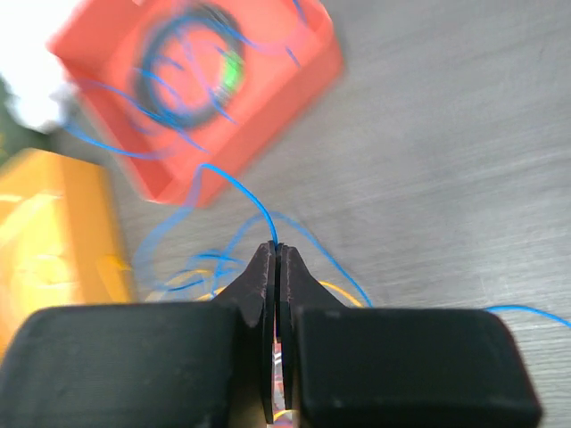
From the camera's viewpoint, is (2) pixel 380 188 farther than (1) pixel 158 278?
No

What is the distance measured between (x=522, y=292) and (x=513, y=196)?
0.203 feet

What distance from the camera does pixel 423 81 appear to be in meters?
0.250

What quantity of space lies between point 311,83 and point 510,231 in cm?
17.1

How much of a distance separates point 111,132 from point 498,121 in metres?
0.293

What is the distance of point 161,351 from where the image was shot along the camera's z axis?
0.103ft

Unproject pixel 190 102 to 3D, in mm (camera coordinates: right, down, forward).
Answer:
(-86, -100, 312)

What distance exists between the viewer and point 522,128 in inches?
8.94

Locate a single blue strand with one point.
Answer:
(242, 191)

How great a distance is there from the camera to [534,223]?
0.221 metres

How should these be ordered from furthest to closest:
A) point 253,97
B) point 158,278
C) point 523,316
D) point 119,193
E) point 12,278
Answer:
point 12,278 → point 119,193 → point 158,278 → point 253,97 → point 523,316

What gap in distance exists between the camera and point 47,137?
0.374 metres

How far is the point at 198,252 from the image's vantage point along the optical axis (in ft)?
0.987

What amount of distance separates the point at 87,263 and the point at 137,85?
6.75 inches

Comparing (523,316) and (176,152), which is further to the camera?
(176,152)

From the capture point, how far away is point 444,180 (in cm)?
24.0

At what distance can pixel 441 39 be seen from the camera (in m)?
0.248

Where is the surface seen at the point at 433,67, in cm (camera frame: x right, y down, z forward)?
(10.5, -10.5, 24.8)
